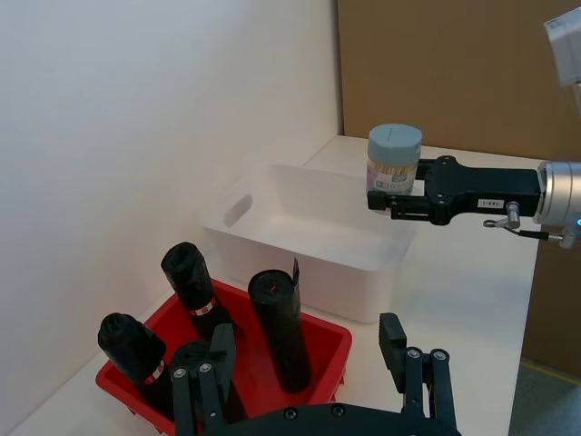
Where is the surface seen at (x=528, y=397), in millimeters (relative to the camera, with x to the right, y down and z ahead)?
(677, 528, 1014)

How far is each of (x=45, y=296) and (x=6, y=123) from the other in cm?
20.0

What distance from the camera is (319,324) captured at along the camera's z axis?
403mm

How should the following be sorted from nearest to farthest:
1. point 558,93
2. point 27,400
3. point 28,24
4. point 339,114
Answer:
point 28,24
point 27,400
point 558,93
point 339,114

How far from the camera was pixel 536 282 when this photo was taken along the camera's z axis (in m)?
0.928

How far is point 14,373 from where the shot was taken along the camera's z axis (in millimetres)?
409

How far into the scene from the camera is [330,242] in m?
0.627

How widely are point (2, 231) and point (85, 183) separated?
0.099m

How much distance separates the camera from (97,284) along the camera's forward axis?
474 millimetres

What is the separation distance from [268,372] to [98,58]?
0.432m

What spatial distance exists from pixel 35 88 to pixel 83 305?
26.8 cm

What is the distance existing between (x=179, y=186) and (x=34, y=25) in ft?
0.865

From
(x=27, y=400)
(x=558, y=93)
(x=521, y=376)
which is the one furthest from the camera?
(x=521, y=376)

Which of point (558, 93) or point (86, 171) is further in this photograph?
point (558, 93)

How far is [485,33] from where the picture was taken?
70.5cm

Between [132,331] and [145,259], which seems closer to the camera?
[132,331]

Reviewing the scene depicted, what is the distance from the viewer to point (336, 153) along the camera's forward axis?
2.956ft

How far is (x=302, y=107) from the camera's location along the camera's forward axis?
0.820 meters

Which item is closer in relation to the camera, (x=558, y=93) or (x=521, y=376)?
(x=558, y=93)

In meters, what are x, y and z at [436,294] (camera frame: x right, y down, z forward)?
(0.208, 0.118, 0.514)

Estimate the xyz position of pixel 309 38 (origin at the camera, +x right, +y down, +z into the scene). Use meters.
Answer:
(0.037, -0.384, 0.785)

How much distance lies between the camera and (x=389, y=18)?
30.88 inches

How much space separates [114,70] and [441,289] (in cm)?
53.0
